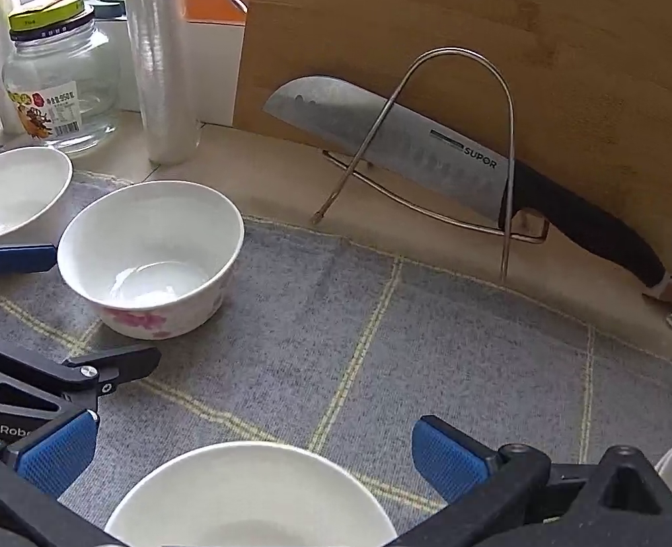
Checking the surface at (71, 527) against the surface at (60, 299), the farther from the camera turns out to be the surface at (60, 299).
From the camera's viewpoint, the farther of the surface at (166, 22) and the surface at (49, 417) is the surface at (166, 22).
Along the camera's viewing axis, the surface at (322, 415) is 251 millimeters out.
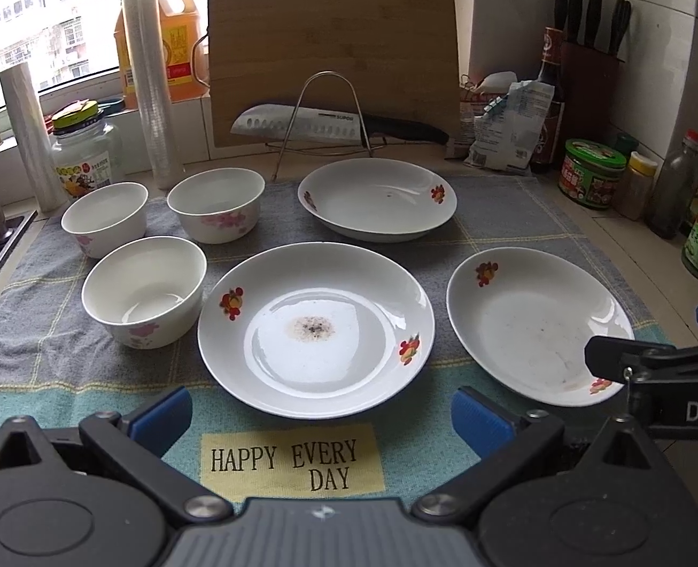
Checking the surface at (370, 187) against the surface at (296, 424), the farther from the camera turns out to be the surface at (370, 187).
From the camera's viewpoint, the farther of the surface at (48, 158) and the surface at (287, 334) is the surface at (48, 158).
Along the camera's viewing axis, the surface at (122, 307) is 316 millimeters out.
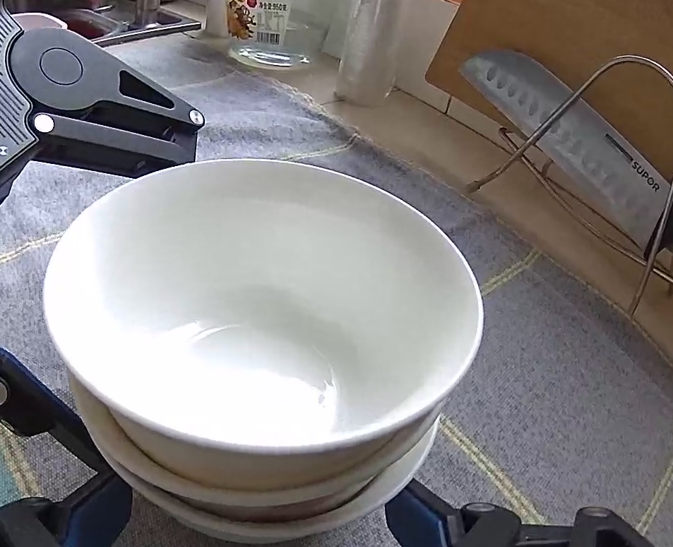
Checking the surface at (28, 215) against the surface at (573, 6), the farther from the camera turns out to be the surface at (573, 6).
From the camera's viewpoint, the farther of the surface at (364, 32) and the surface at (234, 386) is the surface at (364, 32).
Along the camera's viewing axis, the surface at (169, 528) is 155 millimeters out.
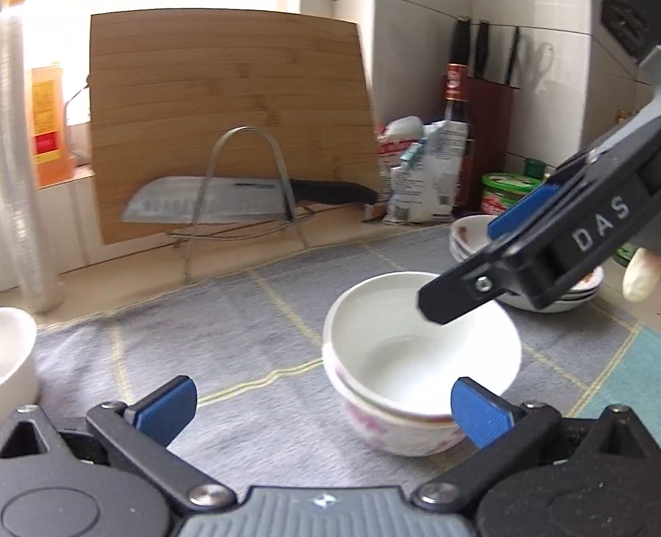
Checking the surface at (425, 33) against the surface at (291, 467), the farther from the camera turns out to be the surface at (425, 33).
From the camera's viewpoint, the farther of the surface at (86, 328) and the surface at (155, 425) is the surface at (86, 328).
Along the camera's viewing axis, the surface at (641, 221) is 86 millimeters out.
